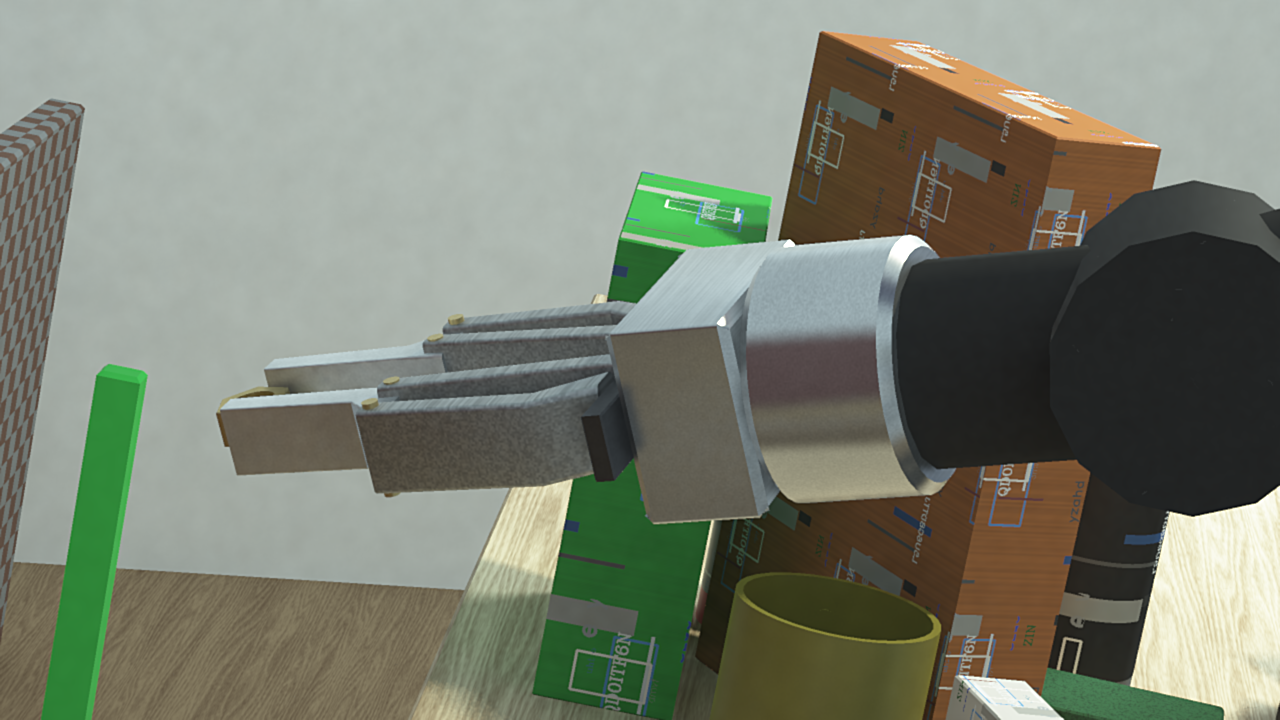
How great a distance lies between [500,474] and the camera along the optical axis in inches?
42.11

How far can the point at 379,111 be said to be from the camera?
4.837 m

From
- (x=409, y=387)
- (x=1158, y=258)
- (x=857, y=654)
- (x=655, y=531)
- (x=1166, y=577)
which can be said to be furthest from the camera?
(x=1166, y=577)

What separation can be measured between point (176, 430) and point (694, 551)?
126.17 inches

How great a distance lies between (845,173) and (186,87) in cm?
308.5

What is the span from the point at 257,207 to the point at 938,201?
10.521 feet

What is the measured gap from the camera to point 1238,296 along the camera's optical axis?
98.6 cm

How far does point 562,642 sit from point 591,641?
1.2 cm

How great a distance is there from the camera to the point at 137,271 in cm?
478.2

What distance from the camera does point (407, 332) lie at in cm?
493.1

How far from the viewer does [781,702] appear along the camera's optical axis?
158.7 cm

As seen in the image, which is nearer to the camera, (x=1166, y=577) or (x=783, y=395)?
(x=783, y=395)

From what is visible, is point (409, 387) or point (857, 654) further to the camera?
point (857, 654)

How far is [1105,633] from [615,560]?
25.9cm

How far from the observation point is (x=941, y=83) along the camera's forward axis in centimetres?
166.8

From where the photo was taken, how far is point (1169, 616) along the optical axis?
2032mm

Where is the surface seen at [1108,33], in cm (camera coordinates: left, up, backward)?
(-59.5, 41.5, -517.0)

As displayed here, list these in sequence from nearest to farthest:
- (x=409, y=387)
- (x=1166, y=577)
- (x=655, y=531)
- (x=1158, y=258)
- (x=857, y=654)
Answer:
(x=1158, y=258)
(x=409, y=387)
(x=857, y=654)
(x=655, y=531)
(x=1166, y=577)

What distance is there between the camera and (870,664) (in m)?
1.581

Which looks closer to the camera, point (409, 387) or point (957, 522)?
point (409, 387)

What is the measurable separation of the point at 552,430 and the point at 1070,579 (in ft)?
2.634

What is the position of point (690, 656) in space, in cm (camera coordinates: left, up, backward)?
(-2.3, -13.2, -181.8)

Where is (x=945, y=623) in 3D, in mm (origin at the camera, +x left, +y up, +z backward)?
(-123, -106, -1640)
